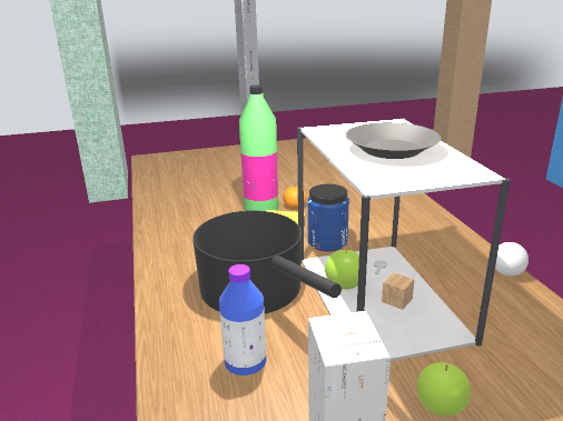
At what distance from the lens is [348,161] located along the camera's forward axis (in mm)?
807

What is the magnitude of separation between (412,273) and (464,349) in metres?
0.223

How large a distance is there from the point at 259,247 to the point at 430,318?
0.372m

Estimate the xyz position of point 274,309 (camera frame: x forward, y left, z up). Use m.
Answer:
(0.945, 0.013, -0.178)

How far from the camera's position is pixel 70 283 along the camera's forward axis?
2.617m

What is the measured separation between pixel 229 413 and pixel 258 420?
0.043 meters

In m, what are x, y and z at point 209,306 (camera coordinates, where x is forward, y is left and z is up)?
(0.964, 0.131, -0.175)

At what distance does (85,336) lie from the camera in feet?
7.365

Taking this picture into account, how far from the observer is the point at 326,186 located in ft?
3.748

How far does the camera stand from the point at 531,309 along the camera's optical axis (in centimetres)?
93.1

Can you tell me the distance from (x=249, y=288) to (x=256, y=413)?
0.568 feet

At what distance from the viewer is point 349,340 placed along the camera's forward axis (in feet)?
1.790

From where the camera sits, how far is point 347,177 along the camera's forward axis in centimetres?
74.9

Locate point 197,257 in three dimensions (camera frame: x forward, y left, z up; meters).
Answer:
(0.944, 0.150, -0.084)

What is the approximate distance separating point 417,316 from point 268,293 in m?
0.263

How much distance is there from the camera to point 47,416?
6.076ft

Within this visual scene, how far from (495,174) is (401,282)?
0.278 m

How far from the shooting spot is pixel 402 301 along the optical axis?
0.925 m
